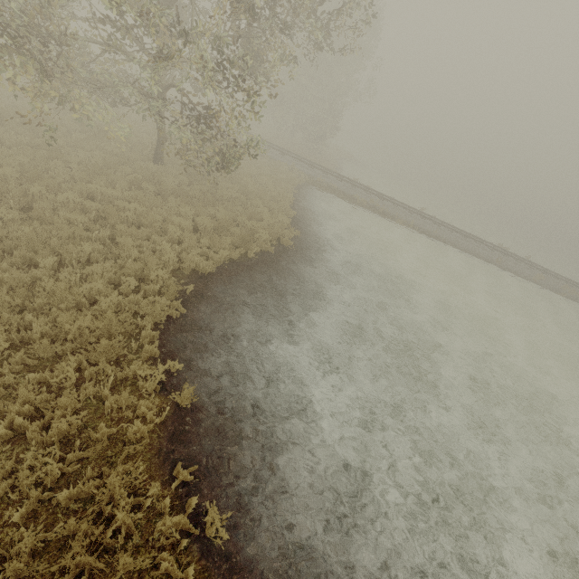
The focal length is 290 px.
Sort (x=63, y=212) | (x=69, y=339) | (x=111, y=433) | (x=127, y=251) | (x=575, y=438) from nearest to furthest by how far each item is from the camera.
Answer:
(x=111, y=433) → (x=69, y=339) → (x=127, y=251) → (x=63, y=212) → (x=575, y=438)

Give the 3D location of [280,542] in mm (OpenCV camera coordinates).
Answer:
(-141, 4156, 4758)

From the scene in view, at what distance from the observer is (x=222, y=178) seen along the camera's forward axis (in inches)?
628

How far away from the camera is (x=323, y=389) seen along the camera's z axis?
771 cm

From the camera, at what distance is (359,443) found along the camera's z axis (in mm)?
6859

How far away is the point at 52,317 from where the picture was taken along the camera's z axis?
19.4ft

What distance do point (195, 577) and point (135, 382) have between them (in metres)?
3.34

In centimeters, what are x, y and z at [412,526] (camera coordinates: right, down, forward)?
(249, 479, 584)

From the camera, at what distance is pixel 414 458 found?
23.5 ft

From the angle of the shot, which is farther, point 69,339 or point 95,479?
point 69,339

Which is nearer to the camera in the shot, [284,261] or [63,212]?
[63,212]

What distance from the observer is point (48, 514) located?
3.98 m

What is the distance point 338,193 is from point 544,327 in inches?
687

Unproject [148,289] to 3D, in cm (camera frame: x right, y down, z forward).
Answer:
(-371, 1, 763)

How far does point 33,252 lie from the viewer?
697 centimetres

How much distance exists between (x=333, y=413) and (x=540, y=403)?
9.90 metres

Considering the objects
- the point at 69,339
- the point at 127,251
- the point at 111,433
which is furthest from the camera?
the point at 127,251

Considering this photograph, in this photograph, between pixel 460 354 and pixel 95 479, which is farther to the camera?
pixel 460 354

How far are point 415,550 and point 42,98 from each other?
49.0 ft

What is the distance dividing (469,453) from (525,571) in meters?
2.37

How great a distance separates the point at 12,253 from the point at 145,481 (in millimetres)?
6595

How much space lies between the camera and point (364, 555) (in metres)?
5.09

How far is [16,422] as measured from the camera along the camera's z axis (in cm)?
445
